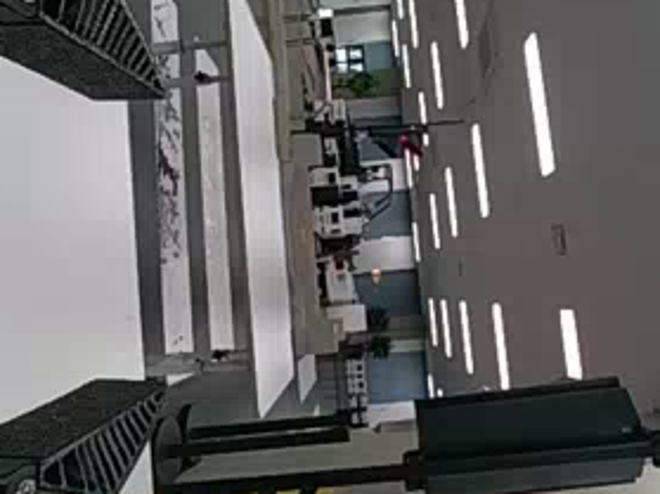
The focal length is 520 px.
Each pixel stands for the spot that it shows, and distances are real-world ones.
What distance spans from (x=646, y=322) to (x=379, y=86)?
926.0cm

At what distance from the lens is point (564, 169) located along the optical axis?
13.358 feet

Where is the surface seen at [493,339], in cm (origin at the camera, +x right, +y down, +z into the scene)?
(228.8, 128.9, 711.7)

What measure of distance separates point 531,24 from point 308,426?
12.979 ft

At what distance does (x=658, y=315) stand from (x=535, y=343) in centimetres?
237.2

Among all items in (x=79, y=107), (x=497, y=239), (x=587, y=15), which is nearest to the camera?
(x=79, y=107)

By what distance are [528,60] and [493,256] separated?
2829 millimetres

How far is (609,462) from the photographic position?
62.99 inches

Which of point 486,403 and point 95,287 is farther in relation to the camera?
point 486,403

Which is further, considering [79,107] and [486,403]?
[486,403]

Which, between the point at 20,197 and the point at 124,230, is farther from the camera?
the point at 124,230

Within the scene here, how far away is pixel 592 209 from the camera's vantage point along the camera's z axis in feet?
11.948

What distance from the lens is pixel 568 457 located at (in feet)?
5.094

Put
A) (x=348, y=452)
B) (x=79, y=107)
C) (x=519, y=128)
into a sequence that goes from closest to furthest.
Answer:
(x=79, y=107) < (x=348, y=452) < (x=519, y=128)

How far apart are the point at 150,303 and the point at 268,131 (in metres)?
1.191

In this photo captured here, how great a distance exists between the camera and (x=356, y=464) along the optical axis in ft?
8.570

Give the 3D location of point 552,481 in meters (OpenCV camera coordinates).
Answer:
(0.731, 0.769, 1.662)

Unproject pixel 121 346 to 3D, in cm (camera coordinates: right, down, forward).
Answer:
(-24.7, 11.8, 62.3)

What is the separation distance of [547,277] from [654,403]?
1.805 metres

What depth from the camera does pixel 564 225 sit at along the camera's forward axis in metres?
4.212

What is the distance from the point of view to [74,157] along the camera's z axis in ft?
1.820

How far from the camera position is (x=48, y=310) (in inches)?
19.40

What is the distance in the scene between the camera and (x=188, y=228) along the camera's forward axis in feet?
10.170
